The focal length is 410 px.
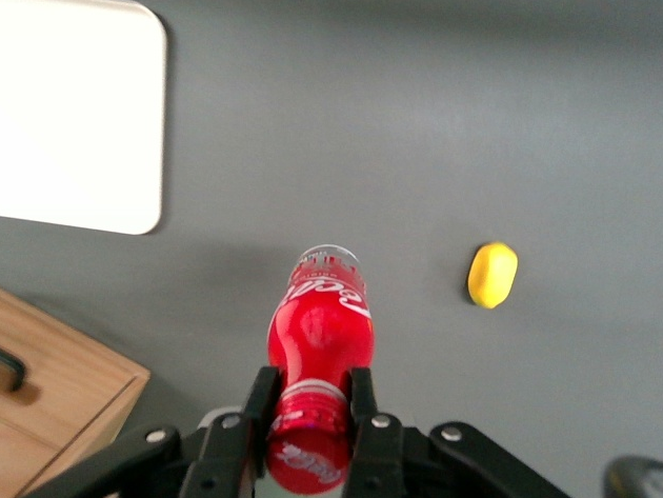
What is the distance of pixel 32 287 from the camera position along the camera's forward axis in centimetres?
54.2

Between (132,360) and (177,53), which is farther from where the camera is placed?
(132,360)

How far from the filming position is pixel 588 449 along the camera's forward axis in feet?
1.952

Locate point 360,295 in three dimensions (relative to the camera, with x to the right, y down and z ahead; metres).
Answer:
(0.014, 0.022, 0.191)

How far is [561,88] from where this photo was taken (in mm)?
476

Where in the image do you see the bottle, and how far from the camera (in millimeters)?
(318, 335), 154 millimeters

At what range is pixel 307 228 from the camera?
51.9 cm

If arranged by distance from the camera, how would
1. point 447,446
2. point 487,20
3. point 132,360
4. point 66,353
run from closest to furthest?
point 447,446
point 487,20
point 66,353
point 132,360

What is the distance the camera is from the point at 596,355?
1.833ft

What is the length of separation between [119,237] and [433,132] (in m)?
0.418

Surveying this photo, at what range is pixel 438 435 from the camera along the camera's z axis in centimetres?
10.1

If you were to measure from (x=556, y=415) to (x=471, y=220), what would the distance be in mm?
323

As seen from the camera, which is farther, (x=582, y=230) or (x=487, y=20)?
(x=582, y=230)

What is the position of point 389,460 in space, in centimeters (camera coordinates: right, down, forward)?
(1.2, 4.5, 8.6)

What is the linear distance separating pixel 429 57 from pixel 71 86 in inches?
16.69

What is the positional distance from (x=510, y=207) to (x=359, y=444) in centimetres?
48.1

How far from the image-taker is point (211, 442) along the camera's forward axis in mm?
99

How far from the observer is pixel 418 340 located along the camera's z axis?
1.821 ft
